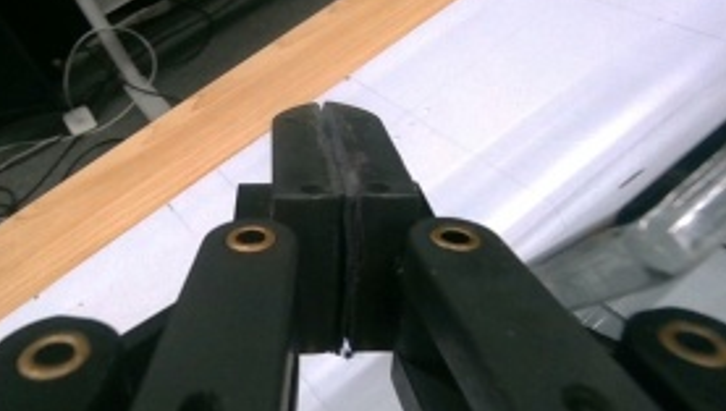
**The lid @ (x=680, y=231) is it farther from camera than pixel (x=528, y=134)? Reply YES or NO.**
NO.

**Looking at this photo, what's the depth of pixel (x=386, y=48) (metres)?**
Around 0.360 m.

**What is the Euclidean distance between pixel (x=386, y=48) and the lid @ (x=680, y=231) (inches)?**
Around 8.0 in.

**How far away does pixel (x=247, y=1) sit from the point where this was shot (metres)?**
Around 1.748 m.

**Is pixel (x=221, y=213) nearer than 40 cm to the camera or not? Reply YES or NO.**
YES.

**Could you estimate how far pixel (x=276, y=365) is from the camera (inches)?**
Around 2.3 in.

